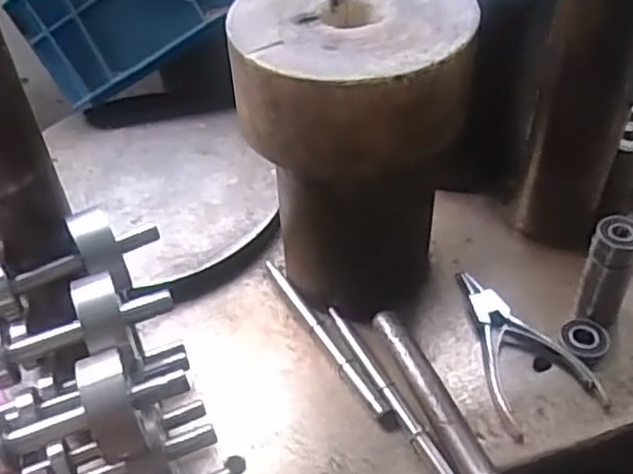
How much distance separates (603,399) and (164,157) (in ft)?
1.37

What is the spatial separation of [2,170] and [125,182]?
254mm

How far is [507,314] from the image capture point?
20.53 inches

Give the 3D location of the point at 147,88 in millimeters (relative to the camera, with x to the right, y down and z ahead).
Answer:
(-229, -201, 952)

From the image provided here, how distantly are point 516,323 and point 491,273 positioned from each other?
63mm

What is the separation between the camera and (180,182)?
631 millimetres

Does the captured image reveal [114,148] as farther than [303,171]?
Yes

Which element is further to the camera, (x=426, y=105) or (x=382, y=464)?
(x=382, y=464)

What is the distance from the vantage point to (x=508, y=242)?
601 mm

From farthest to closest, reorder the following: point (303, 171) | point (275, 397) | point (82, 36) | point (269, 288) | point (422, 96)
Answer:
point (82, 36) → point (269, 288) → point (275, 397) → point (303, 171) → point (422, 96)

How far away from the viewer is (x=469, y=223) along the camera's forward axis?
0.60 m

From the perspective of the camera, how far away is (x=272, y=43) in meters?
0.40

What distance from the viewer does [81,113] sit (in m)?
0.70

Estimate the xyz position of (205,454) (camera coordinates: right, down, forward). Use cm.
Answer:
(-7.3, 14.4, 45.9)

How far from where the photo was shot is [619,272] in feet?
1.62

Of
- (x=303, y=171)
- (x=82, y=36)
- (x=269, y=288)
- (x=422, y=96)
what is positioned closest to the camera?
(x=422, y=96)

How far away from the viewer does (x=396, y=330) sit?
50.6cm

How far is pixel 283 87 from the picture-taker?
39.0cm

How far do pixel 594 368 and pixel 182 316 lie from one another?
0.30 m

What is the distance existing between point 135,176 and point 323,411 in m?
0.28

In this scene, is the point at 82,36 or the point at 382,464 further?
the point at 82,36

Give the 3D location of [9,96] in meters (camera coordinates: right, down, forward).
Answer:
(-0.159, -0.073, 0.361)

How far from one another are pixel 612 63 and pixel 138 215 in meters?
0.38
